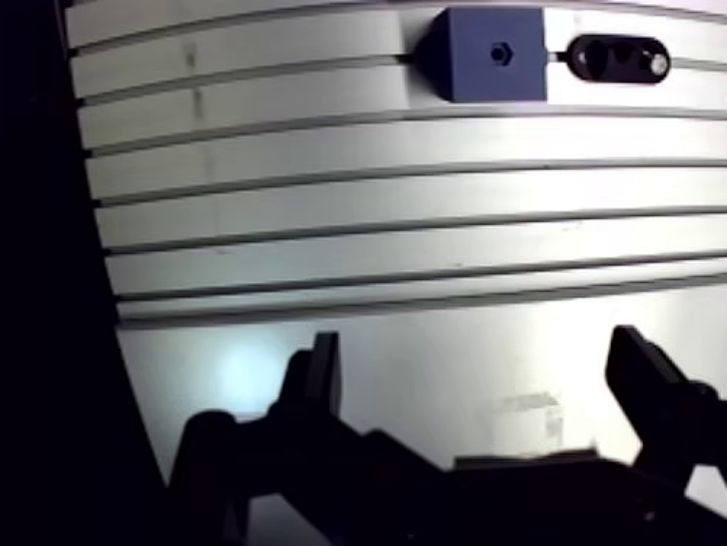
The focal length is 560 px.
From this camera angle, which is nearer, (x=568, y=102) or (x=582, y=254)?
(x=568, y=102)

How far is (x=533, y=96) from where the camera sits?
396 millimetres

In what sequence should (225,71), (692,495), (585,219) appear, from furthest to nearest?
1. (692,495)
2. (585,219)
3. (225,71)

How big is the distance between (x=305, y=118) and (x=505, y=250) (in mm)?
220

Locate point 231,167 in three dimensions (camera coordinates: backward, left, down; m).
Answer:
(-0.486, 0.119, -0.095)

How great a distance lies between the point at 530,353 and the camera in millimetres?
542

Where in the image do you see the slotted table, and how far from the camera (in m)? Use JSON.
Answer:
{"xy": [420, 204], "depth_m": 0.498}

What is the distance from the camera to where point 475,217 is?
505 millimetres

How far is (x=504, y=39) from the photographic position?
1.251 ft

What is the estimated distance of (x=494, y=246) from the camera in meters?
0.512

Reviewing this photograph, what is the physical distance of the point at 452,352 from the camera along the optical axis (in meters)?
0.540

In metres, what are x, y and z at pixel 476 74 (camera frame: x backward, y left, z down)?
(-0.391, -0.084, -0.148)

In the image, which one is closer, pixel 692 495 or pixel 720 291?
pixel 720 291

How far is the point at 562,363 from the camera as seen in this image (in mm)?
546

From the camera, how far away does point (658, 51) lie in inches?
16.78

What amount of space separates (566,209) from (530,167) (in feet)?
0.178

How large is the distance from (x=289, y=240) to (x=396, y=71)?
18.0 centimetres

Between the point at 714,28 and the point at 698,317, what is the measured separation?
1.008 feet
